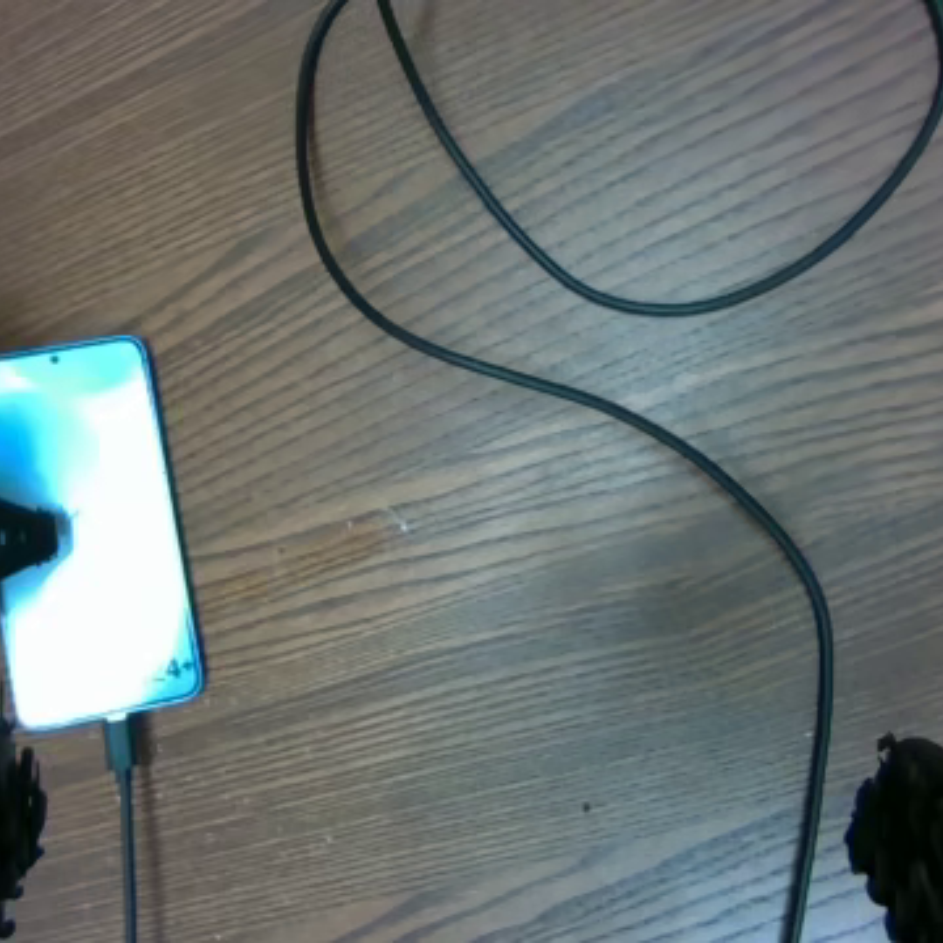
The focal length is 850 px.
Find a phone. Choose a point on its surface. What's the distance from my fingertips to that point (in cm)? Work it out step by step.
Where the fingertips would meet: at (467, 781), depth: about 9.5 cm
Phone: at (66, 407), depth: about 37.5 cm
Forward = object depth - fingertip depth = 37.5 - 9.5 = 28.0 cm
Right of the fingertips: about -17.8 cm
Down from the fingertips: about -6.2 cm
Distance = sqrt(forward^2 + right^2 + down^2) = sqrt(28.0^2 + (-17.8)^2 + (-6.2)^2) = 33.8 cm
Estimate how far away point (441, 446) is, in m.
0.35
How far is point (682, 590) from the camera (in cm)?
32.7
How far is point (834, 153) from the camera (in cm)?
31.7
